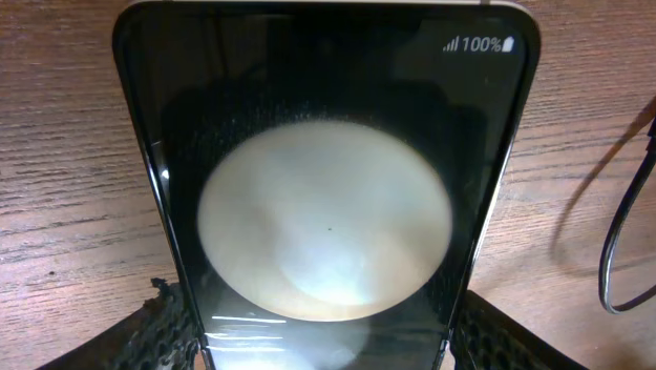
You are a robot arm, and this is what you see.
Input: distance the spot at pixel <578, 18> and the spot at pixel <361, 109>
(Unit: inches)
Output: Straight line: 4.8 inches.
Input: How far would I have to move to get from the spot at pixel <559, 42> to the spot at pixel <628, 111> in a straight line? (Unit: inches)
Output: The distance is about 2.4 inches.
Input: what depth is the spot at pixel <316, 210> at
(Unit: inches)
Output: Roughly 2.8 inches from the viewpoint.
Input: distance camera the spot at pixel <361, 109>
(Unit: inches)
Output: Close to 2.5 inches.
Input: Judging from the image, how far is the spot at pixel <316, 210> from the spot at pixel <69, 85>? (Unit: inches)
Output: Looks like 3.4 inches.
